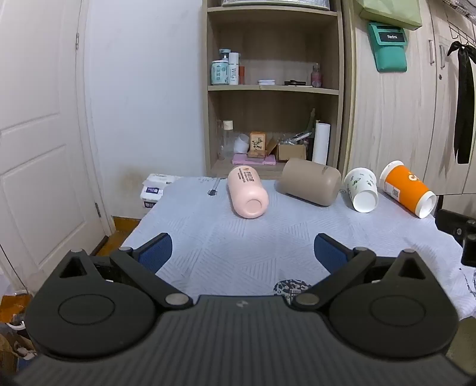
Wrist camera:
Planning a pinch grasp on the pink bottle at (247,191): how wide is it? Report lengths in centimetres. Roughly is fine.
About 6 cm.
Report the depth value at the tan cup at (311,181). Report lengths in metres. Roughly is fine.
About 0.39 m.
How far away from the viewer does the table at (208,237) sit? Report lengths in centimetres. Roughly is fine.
About 32 cm.
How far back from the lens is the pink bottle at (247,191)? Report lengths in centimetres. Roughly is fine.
About 36 cm.
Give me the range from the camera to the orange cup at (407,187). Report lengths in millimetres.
About 371 mm.
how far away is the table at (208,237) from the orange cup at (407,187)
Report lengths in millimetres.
About 408 mm.
